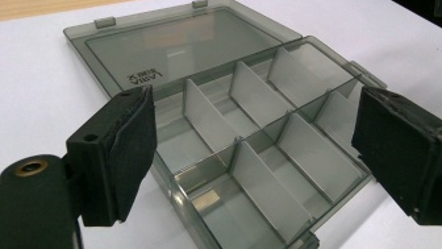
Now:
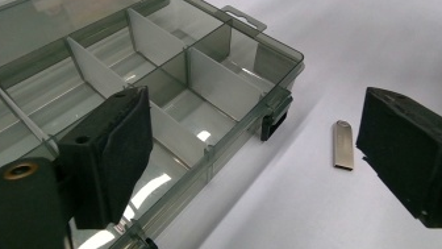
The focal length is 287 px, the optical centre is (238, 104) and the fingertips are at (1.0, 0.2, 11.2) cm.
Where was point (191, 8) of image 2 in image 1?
[322, 57]
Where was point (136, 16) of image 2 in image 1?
[286, 55]
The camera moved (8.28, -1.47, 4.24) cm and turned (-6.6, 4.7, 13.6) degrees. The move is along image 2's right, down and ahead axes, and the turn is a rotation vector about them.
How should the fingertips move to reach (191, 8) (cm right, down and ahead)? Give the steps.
In image 1: (322, 57)
Lens distortion: small
With the camera's turn undone = (322, 57) rotated by (6.6, -4.7, -13.6) degrees = (282, 8)
Parallax in x = 282 − 191 = 91 px
Pixels from centre = 282 − 238 = 44 px
Depth = (focal length × move right − pixels from centre × move ahead) / parallax = (287 × 8.28 − 44 × 4.24) / 91 = (2376.36 − 186.56) / 91 = 2189.8 / 91 = 24.1 cm
Right of the camera = (x − centre x) × depth / focal length = (191 − 238) × 24.1 / 287 = -3.9 cm
Down from the camera = (y − centre y) × depth / focal length = (8 − 104) × 24.1 / 287 = -8.1 cm
Offset = (right, down, depth) − fingertips = (-3.9, -8.1, 24.1) − (1.0, 0.2, 11.2) = (-4.9, -8.3, 12.9) cm
Between the fingers? no
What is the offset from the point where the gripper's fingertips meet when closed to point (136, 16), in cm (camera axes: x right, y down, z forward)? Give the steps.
In image 1: (286, 55)
Lens distortion: small
With the camera's turn undone = (286, 55) rotated by (6.6, -4.7, -13.6) degrees = (246, 14)
Parallax in x = 246 − 136 = 110 px
Pixels from centre = 246 − 238 = 8 px
Depth = (focal length × move right − pixels from centre × move ahead) / parallax = (287 × 8.28 − 8 × 4.24) / 110 = (2376.36 − 33.92) / 110 = 2342.44 / 110 = 21.3 cm
Right of the camera = (x − centre x) × depth / focal length = (136 − 238) × 21.3 / 287 = -7.6 cm
Down from the camera = (y − centre y) × depth / focal length = (16 − 104) × 21.3 / 287 = -6.5 cm
Offset = (right, down, depth) − fingertips = (-7.6, -6.5, 21.3) − (1.0, 0.2, 11.2) = (-8.6, -6.7, 10.1) cm
Between the fingers? no
